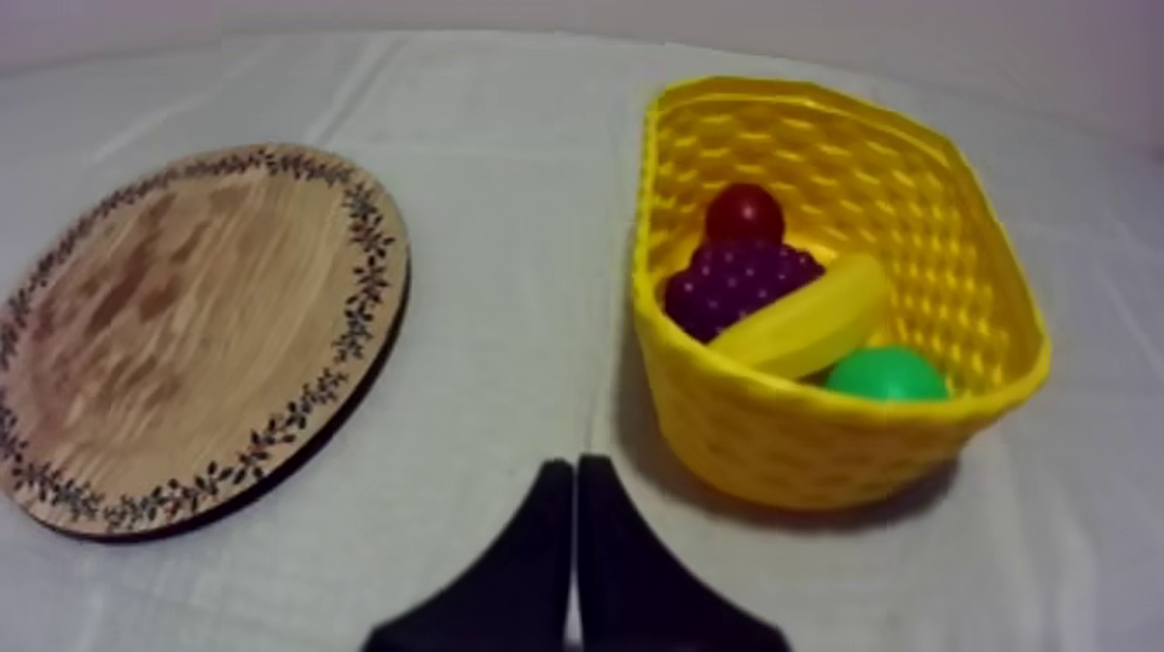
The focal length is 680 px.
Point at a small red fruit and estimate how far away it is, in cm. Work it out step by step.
Position in the image: (743, 210)
Edges: (707, 213), (782, 213)
Apparent size = 782 - 707 = 75 px
True size ≈ 4.2 cm
Depth = focal length * true size / apparent size = 680 * 4.2 / 75 = 38.1 cm
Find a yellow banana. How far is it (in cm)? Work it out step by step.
Position in the image: (806, 321)
Edges: (787, 295), (832, 361)
Apparent size = sqrt((832 - 787)^2 + (361 - 295)^2) = 80 px
True size ≈ 3.7 cm
Depth = focal length * true size / apparent size = 680 * 3.7 / 80 = 31.4 cm
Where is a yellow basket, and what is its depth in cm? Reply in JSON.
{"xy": [814, 443], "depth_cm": 23.1}
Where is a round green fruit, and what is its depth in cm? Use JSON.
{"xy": [887, 373], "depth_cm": 28.1}
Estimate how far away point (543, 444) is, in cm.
30.5
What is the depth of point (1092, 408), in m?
0.33
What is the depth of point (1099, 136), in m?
0.58
